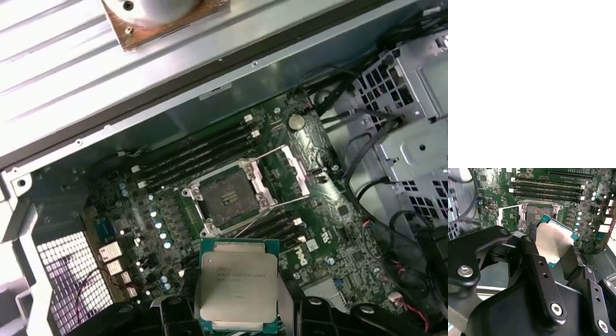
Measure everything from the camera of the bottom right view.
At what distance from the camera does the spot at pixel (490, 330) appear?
5.0 cm
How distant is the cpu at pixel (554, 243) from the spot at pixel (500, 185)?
21.7 cm
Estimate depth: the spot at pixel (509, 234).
10.5 cm
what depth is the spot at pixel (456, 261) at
6.6 cm
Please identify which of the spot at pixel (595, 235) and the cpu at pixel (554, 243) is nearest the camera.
the cpu at pixel (554, 243)
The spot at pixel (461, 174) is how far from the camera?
30.3 cm
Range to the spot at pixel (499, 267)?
31.4 cm
